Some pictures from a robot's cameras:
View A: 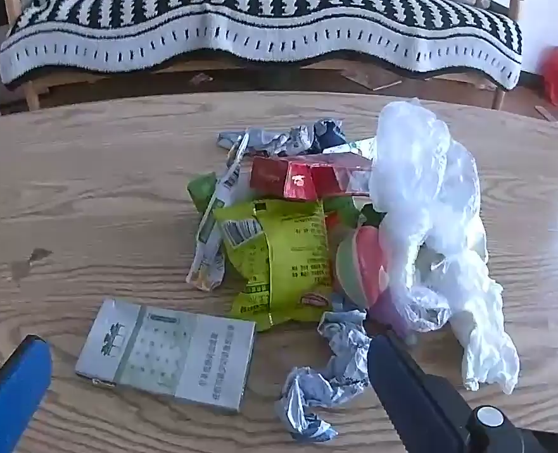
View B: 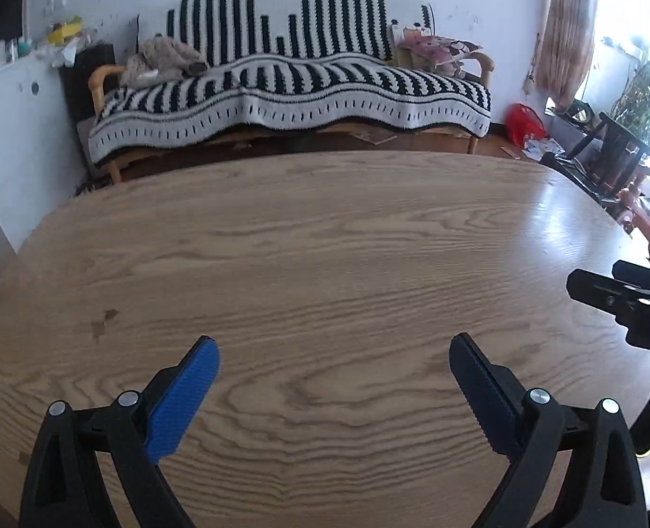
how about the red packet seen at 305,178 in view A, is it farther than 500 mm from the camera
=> no
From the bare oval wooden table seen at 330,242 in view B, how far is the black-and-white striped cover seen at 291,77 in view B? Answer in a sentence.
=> The segment joining the bare oval wooden table seen at 330,242 in view B and the black-and-white striped cover seen at 291,77 in view B has a length of 835 mm.
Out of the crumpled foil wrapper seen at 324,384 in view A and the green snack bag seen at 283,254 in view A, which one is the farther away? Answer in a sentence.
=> Ranking the crumpled foil wrapper seen at 324,384 in view A and the green snack bag seen at 283,254 in view A by depth, the farther comes out as the green snack bag.
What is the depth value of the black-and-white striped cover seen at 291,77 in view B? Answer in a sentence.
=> The black-and-white striped cover seen at 291,77 in view B has a depth from the camera of 853 mm.
